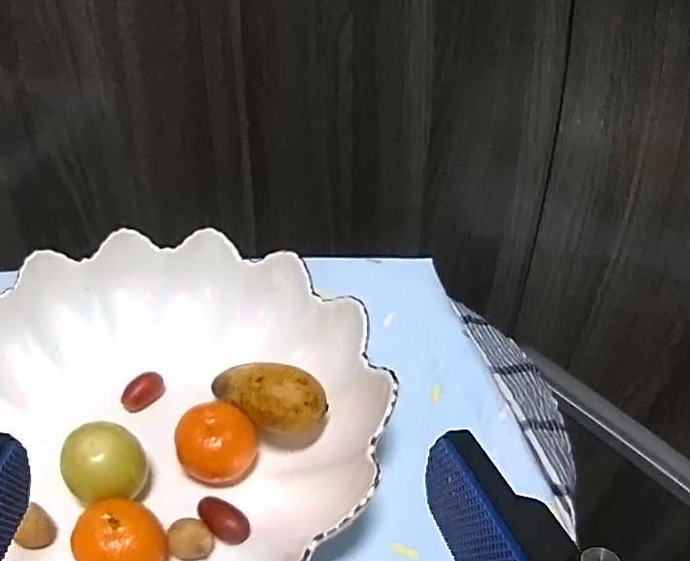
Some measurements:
Of the two, the point at x=265, y=34 and the point at x=269, y=305, the farther is the point at x=265, y=34.
Measured from the camera, the point at x=590, y=372 is 45.1 cm away.
The distance from the camera to the point at x=655, y=54 is 31.4 cm.
Seen from the camera, the point at x=609, y=40 lies at a depth of 33.3 cm.
Between the point at x=609, y=40 and the point at x=410, y=32, the distance is 17.4 cm.
